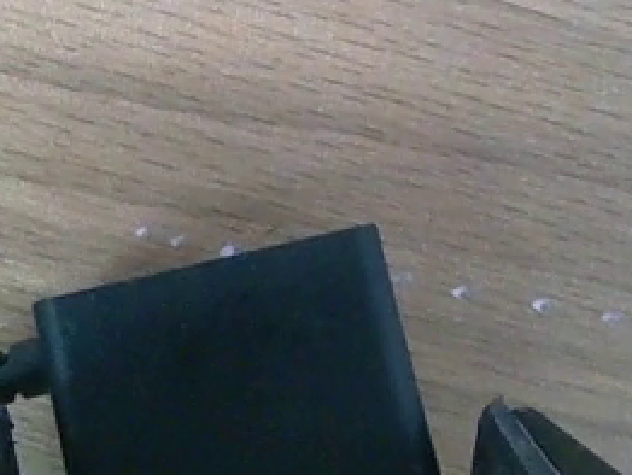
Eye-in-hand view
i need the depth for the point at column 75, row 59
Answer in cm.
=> 11.6 centimeters.
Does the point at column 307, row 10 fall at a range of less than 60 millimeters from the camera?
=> No.
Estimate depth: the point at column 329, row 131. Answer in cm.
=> 11.8 centimeters.
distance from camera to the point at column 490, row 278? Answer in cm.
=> 11.9 centimeters.
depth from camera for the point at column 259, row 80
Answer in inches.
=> 4.6 inches.
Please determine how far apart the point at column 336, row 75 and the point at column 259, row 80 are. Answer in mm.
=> 10 millimeters.
